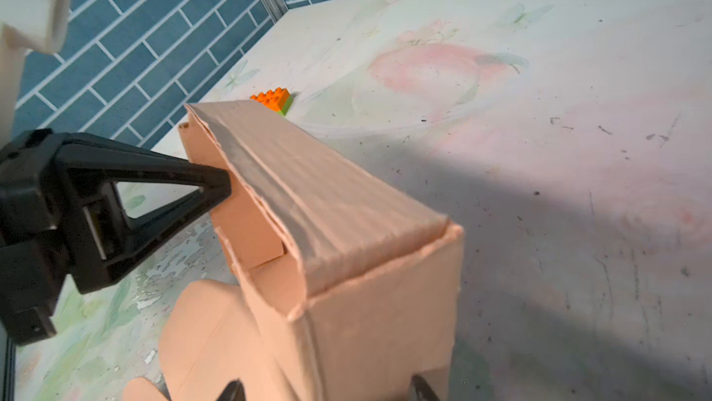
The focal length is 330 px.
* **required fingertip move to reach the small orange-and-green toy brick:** Left by 0.046 m, up by 0.009 m and forward by 0.392 m.
